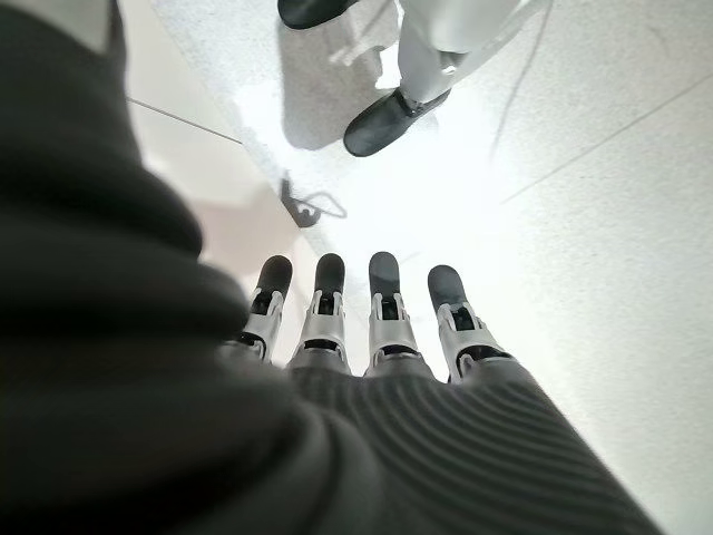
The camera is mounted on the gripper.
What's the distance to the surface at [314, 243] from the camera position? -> 572 mm
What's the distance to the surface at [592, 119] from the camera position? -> 493 mm
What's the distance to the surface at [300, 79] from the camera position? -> 521 mm
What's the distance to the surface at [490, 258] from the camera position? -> 550 mm
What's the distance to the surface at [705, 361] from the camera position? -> 544 mm
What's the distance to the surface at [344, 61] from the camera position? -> 511 mm
